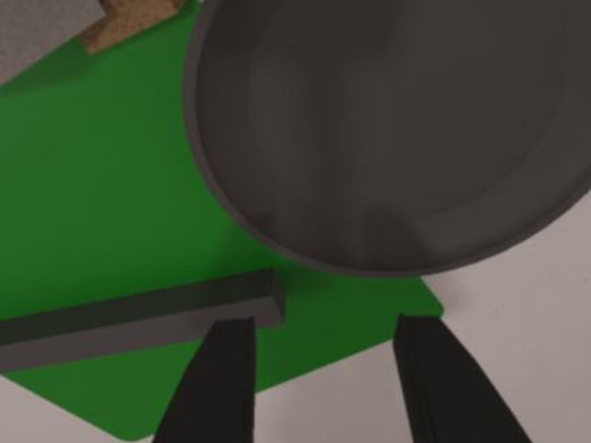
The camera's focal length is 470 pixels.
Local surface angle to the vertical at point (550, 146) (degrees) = 66
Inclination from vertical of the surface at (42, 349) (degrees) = 90
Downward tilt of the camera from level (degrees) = 50
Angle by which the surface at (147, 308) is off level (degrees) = 90
